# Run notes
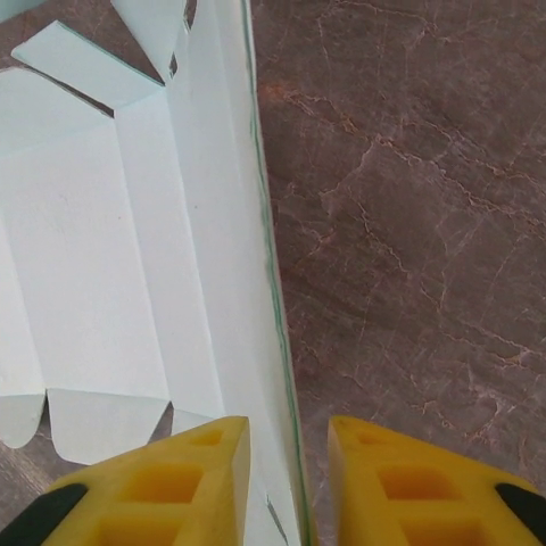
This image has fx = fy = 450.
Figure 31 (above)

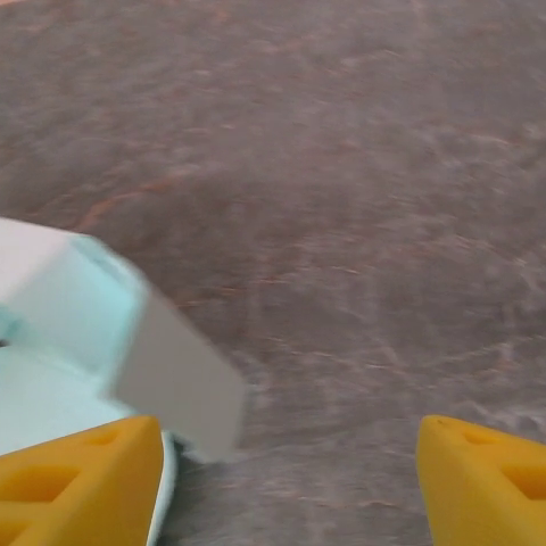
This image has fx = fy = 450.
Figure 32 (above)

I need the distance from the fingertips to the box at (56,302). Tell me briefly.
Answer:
Looks like 11.8 cm.
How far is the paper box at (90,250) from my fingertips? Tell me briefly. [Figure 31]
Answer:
My estimate: 19.2 cm.
